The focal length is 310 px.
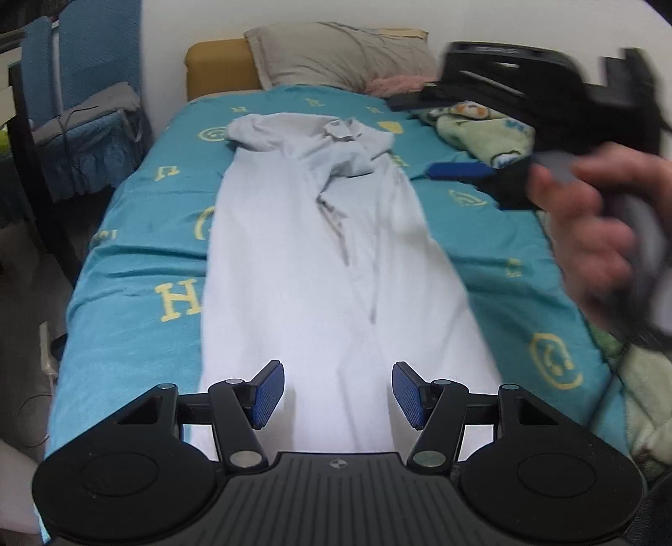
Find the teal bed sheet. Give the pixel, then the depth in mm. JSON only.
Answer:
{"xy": [139, 235], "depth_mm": 296}

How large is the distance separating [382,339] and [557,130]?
18.8 centimetres

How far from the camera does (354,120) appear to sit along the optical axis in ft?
1.782

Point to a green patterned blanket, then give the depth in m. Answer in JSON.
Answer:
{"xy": [483, 130], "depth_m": 0.588}

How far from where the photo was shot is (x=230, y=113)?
622 millimetres

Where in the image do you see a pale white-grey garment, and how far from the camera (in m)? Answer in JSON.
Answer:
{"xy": [319, 261], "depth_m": 0.273}

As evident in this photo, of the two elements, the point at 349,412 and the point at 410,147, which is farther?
the point at 410,147

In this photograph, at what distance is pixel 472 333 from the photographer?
250 mm

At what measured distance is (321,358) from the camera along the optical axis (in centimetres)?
21.8

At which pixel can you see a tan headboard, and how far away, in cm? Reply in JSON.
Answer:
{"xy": [219, 67], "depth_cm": 76.8}

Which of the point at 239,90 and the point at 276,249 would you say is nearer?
the point at 276,249

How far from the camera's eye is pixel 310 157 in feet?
1.263

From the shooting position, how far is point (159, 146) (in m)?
0.496

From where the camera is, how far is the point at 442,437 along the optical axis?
69 millimetres

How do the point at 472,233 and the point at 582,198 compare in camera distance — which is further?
the point at 472,233

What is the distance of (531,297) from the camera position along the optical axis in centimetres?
32.1

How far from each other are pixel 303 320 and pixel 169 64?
119.8 cm

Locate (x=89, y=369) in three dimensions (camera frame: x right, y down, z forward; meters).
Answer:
(-0.216, 0.065, 0.201)

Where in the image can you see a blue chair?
(98, 63)

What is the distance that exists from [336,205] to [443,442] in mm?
303

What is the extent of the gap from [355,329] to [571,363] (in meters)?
0.242

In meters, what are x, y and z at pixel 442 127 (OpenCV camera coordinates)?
(0.252, -0.406, 0.655)

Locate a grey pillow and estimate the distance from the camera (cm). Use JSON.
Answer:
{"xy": [340, 55], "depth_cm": 78.8}
